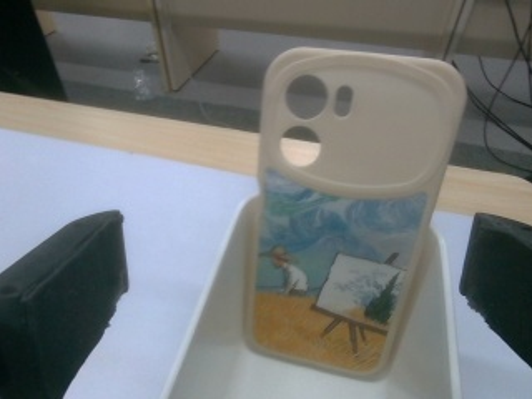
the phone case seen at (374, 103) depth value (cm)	14.9
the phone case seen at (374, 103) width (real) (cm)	7.8
